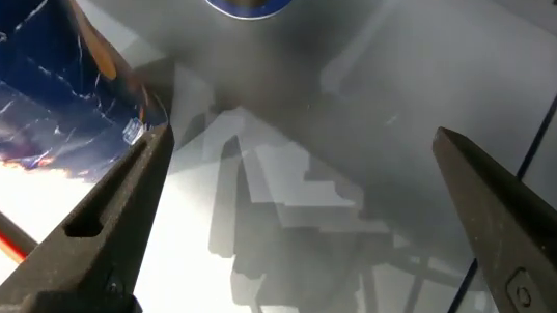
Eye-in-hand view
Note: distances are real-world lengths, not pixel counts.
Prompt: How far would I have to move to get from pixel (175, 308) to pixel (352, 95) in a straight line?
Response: 15.7 centimetres.

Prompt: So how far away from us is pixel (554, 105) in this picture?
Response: 22.1 centimetres.

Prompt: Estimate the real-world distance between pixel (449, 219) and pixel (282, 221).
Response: 9.7 centimetres.

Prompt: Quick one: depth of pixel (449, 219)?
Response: 19.9 centimetres.

